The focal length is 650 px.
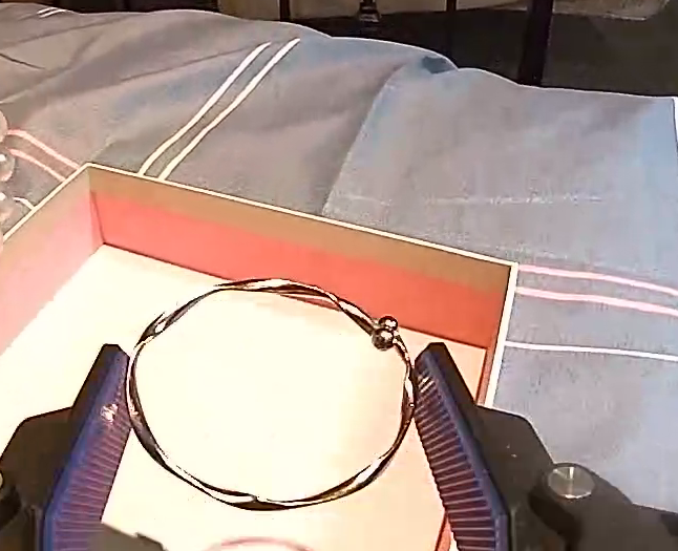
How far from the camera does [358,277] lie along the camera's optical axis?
10.72 inches

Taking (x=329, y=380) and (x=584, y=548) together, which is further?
(x=329, y=380)

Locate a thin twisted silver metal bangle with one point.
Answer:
(273, 494)

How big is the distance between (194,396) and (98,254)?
0.102m

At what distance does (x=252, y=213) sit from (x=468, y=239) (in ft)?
0.378

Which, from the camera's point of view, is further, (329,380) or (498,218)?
(498,218)

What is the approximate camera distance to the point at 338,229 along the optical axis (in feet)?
0.853

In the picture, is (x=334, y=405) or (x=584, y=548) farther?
(x=334, y=405)

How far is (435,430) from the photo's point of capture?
10.9cm

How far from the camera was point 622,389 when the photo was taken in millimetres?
253

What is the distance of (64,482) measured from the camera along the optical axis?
77mm

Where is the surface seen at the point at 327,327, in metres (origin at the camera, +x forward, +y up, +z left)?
(0.282, -0.023, 0.005)

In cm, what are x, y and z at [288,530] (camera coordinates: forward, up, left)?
(21.4, -9.0, 1.6)

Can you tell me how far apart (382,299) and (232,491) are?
0.339ft

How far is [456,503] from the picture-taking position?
0.095 m

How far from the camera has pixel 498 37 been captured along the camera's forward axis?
4.154 feet

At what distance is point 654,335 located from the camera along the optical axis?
0.901 feet

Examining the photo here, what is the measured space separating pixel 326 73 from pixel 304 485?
11.52 inches
